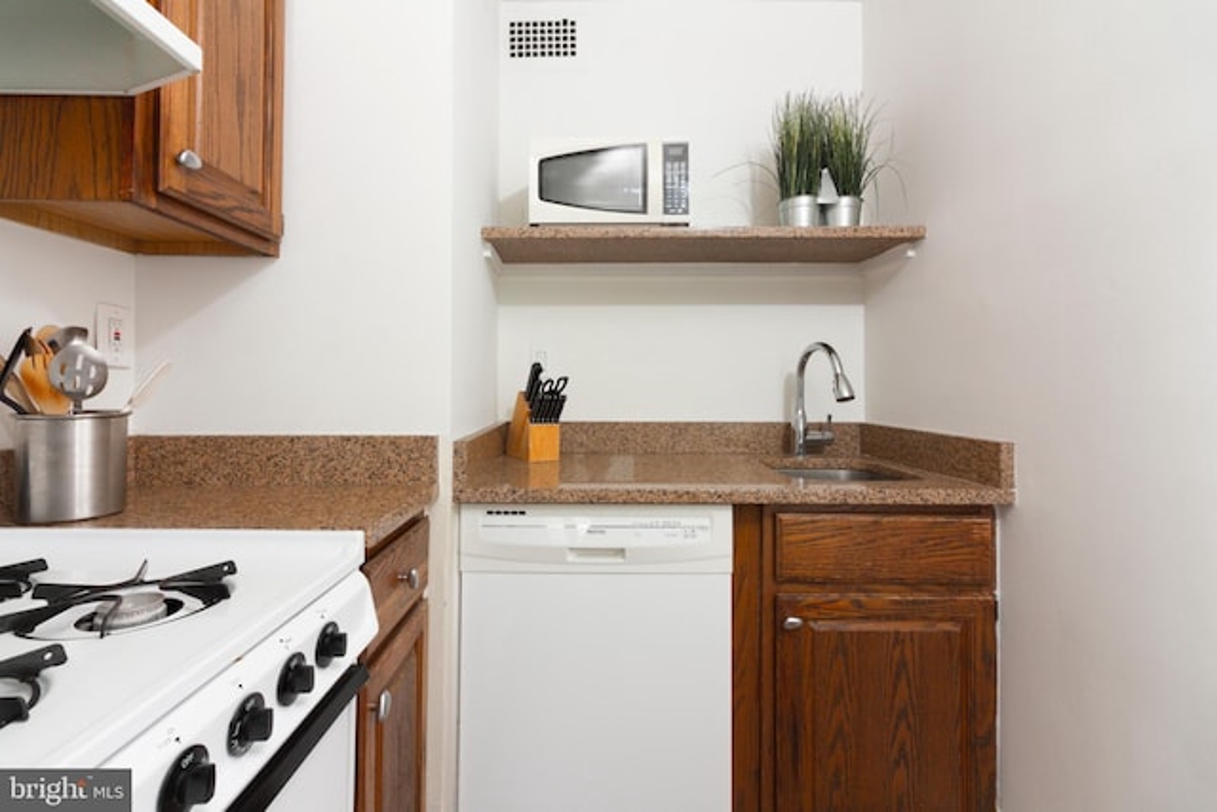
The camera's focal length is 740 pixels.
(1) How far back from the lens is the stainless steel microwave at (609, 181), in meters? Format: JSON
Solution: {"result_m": 1.941}
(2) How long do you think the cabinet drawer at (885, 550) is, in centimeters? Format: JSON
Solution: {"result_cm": 47.1}
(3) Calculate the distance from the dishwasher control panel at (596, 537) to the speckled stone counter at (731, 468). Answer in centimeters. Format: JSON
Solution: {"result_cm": 50.6}
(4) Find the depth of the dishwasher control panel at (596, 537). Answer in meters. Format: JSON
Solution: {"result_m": 1.624}
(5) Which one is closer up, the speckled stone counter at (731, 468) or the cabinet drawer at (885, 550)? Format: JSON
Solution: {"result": "cabinet drawer"}
